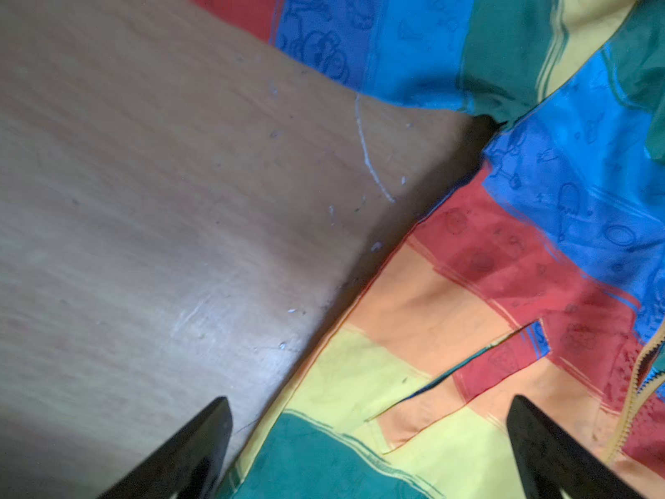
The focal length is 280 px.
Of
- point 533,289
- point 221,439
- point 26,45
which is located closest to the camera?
point 221,439

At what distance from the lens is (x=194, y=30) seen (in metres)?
0.148

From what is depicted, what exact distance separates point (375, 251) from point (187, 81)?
0.427 ft

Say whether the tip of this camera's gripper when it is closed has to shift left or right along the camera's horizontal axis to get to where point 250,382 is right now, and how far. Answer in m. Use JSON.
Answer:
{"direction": "left", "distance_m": 0.056}

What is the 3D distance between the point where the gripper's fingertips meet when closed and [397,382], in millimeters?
88

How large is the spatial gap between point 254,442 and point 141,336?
0.084 meters

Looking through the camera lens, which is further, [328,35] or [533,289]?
[533,289]

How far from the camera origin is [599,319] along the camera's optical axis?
0.177 metres

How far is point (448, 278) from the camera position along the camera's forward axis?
0.554ft

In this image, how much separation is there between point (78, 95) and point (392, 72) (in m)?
0.159

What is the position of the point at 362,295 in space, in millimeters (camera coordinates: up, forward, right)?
(-25, 163, 18)

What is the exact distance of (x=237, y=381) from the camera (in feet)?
0.549

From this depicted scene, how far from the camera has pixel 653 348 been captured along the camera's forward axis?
19.1cm

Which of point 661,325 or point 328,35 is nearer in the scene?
point 328,35

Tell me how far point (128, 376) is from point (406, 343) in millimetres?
156

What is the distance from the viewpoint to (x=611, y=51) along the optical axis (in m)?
0.162

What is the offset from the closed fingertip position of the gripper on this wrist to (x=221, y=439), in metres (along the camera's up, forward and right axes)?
(-0.007, -0.002, -0.044)

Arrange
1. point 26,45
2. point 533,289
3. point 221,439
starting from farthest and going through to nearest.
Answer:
1. point 533,289
2. point 26,45
3. point 221,439

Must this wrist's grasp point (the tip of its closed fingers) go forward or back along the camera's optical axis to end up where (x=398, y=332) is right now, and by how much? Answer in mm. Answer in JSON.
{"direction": "forward", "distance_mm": 73}

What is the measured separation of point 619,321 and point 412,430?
16.2 cm

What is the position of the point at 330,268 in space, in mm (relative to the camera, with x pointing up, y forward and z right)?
(-11, 166, 0)

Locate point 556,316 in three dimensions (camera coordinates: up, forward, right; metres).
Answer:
(-0.043, 0.178, 0.155)

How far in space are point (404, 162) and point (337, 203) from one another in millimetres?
47

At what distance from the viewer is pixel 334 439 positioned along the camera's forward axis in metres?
0.172

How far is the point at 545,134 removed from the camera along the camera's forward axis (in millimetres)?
166

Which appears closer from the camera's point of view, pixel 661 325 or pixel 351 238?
pixel 351 238

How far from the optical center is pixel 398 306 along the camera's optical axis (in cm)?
16.6
